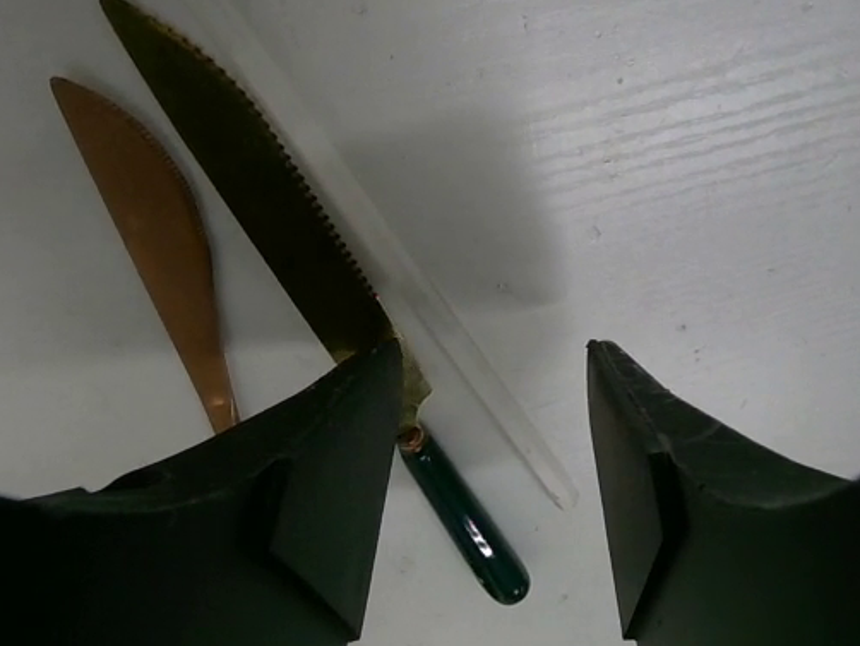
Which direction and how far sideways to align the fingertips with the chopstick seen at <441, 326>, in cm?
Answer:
Maybe 1.2 cm to the left.
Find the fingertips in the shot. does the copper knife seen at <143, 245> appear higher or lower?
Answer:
The copper knife seen at <143, 245> is higher in the shot.
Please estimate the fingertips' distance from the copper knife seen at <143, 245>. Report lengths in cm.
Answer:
That's about 7.3 cm.
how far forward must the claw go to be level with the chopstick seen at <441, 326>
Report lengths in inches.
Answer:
About 0.4 in, forward only.
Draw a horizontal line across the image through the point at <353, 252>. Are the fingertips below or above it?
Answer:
In the image, the fingertips are below the point at <353, 252>.
